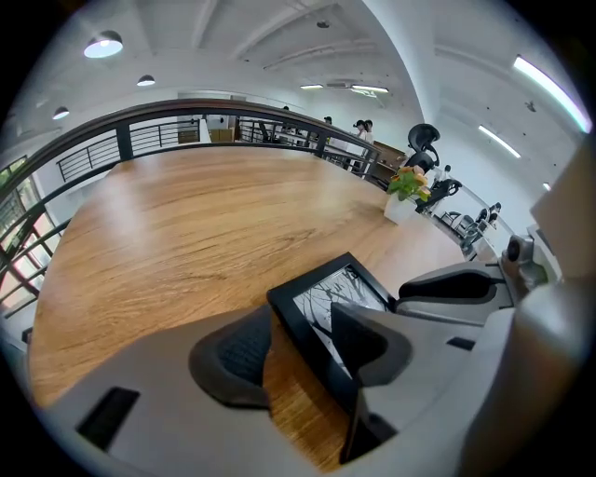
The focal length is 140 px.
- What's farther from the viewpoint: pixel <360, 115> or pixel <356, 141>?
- Pixel <360, 115> lies farther out.
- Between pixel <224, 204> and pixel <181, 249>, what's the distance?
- Roughly 4.1 inches.
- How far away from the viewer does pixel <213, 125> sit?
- Roughly 158.5 inches.
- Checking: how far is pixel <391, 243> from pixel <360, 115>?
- Around 217.5 inches, point to point.
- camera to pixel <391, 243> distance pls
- Estimated at 9.5 inches.
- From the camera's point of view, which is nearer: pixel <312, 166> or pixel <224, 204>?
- Pixel <224, 204> is closer to the camera.
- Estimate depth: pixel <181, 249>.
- It's about 5.1 inches away.
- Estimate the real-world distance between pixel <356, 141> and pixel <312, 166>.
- My estimate is 43.6 inches.
